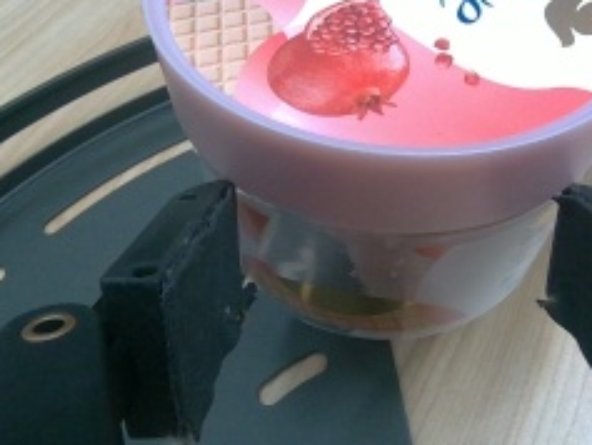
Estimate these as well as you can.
Guess how far point (166, 76) is from the lens. [centimeters] A rough figure will do. Just the number. -> 9
please estimate depth for point (56, 143)
[centimeters] A rough figure will do. Just the number. -> 25
Depth to the pink lid near (405, 16), please. [centimeters] A rough figure will do. Just the number. -> 8
Which is closer: point (266, 421), point (325, 26)? -> point (325, 26)
